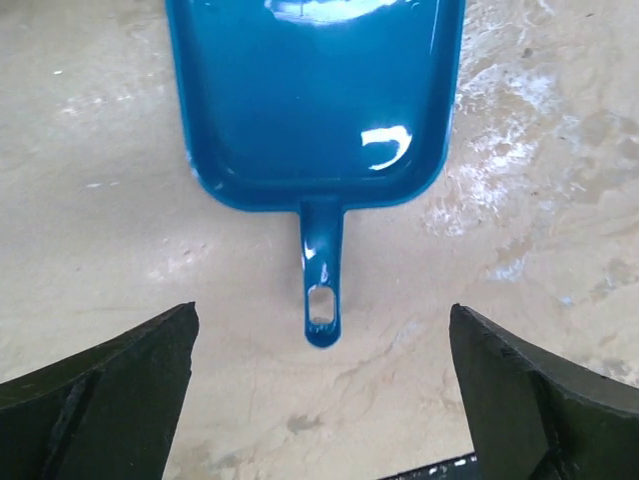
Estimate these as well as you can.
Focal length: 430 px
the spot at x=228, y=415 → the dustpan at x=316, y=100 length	19.7 cm
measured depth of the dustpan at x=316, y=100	20.0 cm
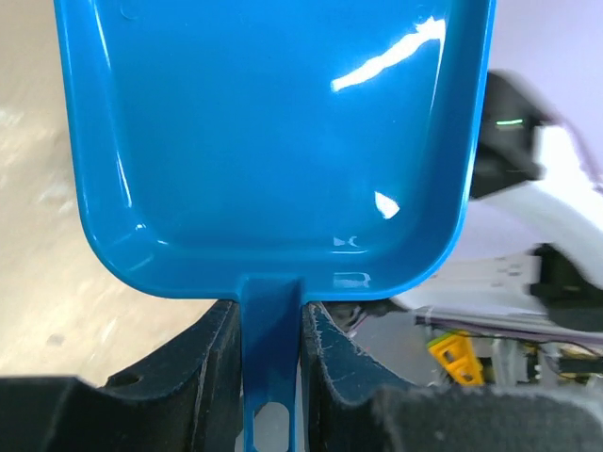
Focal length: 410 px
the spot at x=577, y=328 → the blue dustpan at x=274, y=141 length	44.0 cm
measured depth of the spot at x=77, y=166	11.5 cm
